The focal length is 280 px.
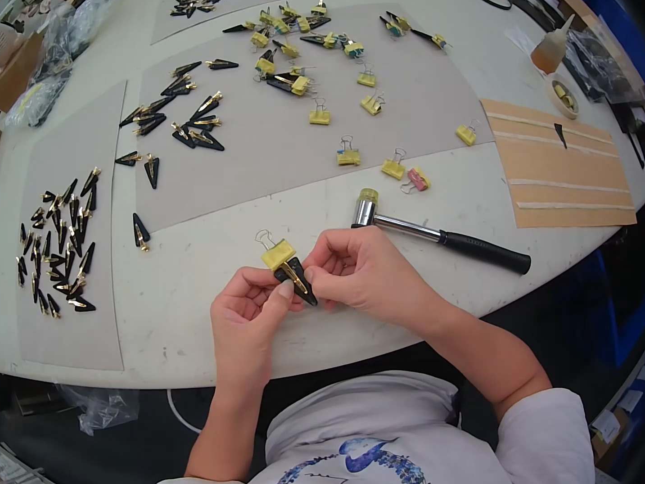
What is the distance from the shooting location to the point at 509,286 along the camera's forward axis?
29.1 cm

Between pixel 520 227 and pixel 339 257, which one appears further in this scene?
pixel 520 227

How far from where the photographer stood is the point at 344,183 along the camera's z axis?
1.060 feet

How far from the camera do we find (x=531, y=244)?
0.992 feet

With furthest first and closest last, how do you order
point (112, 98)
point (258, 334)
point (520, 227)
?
1. point (112, 98)
2. point (520, 227)
3. point (258, 334)

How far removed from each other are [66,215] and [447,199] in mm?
607

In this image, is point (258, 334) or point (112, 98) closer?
point (258, 334)

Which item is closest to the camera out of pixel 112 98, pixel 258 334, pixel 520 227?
pixel 258 334

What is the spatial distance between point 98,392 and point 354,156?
642mm

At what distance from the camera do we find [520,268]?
0.947 ft

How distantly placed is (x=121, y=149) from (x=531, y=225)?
2.106ft

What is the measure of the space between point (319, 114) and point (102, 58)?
0.617 m

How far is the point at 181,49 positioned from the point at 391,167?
1.494 feet

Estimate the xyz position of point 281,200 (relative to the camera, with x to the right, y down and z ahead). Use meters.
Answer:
(-0.048, -0.049, 0.323)

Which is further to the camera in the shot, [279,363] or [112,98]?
[112,98]

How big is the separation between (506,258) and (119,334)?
51.7cm

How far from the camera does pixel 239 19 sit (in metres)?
0.407

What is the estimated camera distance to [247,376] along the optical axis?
215 millimetres

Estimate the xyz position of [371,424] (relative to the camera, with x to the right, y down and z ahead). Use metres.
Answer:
(0.076, 0.240, 0.309)

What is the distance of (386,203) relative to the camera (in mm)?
316

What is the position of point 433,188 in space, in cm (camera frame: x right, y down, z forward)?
(13.9, -6.5, 32.0)

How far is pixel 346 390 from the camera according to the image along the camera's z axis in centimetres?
36.7

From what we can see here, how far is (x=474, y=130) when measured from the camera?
335mm
